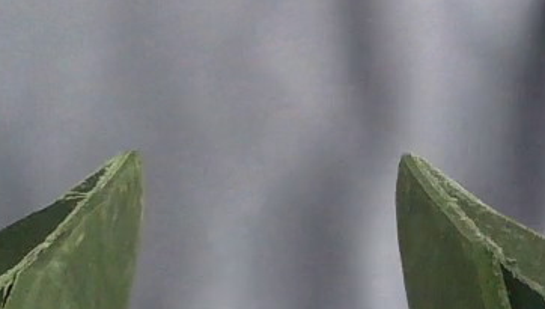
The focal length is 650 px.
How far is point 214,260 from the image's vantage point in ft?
0.73

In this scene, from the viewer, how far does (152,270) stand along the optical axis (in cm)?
22.4

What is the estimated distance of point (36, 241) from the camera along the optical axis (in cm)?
9.4

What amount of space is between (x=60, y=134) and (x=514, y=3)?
162mm

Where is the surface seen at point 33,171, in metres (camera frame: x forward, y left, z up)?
(0.229, 0.083, -0.005)

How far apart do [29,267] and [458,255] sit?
0.06 metres

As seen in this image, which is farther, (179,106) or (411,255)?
(179,106)

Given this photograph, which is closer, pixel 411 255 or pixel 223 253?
pixel 411 255

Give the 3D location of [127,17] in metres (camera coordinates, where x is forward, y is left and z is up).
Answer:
(0.234, 0.053, 0.050)

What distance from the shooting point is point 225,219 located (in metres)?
0.22

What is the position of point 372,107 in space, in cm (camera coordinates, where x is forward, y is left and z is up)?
(21.8, -3.4, 1.6)

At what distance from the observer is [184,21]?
229mm

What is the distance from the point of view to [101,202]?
0.364 feet

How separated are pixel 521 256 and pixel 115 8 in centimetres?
18.4

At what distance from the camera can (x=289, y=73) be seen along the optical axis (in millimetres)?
224

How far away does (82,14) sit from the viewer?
0.772 feet

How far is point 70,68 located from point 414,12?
123 millimetres

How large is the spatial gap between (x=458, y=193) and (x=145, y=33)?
14.7 cm

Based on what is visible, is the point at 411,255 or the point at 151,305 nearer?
the point at 411,255

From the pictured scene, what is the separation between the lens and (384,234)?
216 millimetres

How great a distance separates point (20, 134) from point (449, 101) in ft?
0.49
